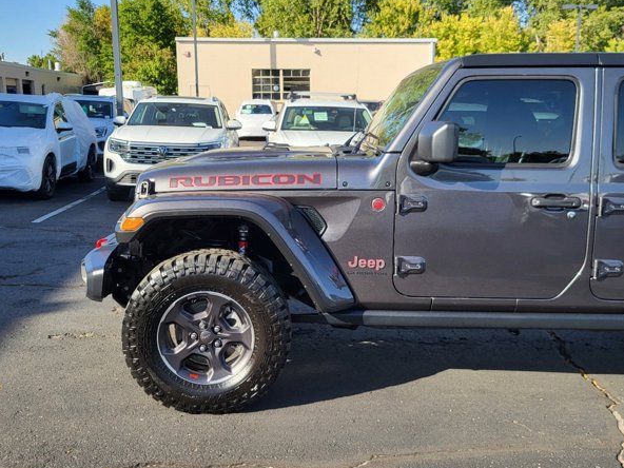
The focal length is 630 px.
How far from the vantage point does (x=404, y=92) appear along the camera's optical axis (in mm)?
4064

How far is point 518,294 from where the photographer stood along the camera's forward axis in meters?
3.44

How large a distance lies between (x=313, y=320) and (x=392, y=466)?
905mm

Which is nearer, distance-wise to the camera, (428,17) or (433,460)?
(433,460)

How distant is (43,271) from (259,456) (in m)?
4.15

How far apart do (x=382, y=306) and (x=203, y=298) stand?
3.21 ft

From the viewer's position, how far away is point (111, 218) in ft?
31.0

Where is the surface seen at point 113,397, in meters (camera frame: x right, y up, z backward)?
(-1.16, -0.96, -3.71)

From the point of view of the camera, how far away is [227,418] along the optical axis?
11.4 ft

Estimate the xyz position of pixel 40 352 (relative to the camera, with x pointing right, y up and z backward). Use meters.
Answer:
(-1.86, -0.81, -4.36)

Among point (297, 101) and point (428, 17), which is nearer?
point (297, 101)

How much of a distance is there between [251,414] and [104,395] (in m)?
0.90

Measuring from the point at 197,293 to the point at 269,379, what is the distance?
2.00 ft

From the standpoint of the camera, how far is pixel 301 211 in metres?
3.47

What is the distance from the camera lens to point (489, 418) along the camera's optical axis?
3531 millimetres

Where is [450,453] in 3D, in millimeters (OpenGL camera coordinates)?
(695, -1102, -3167)

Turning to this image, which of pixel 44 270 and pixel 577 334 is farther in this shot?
pixel 44 270

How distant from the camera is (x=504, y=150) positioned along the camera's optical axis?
11.4 feet

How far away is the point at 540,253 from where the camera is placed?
11.1 ft

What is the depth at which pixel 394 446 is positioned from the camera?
3236 millimetres

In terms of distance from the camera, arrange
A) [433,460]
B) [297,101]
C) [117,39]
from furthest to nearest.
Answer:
[117,39]
[297,101]
[433,460]

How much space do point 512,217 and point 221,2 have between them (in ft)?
180

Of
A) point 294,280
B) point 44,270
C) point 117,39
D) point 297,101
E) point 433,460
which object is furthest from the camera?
point 117,39
